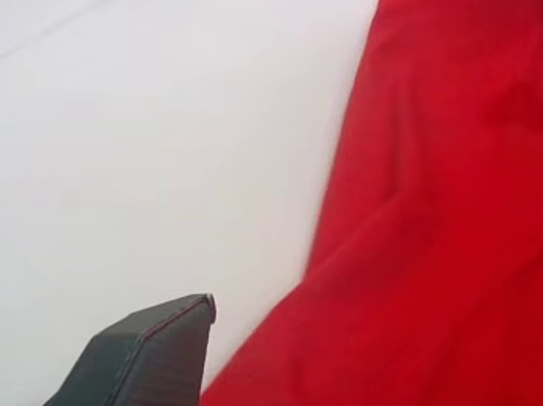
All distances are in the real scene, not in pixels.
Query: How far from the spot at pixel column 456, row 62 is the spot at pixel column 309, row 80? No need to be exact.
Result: Roughly 8 centimeters.
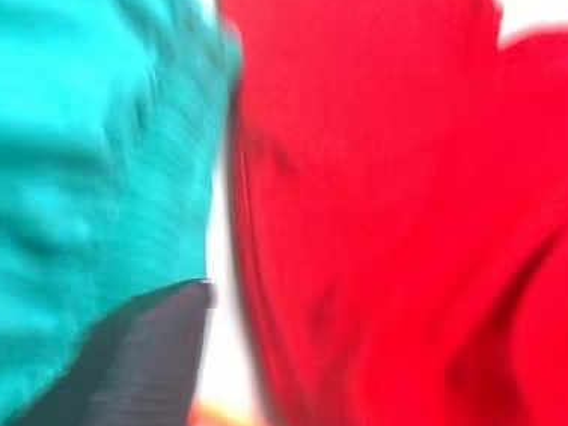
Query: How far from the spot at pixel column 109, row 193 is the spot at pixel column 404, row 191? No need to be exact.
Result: Roughly 9 centimeters.
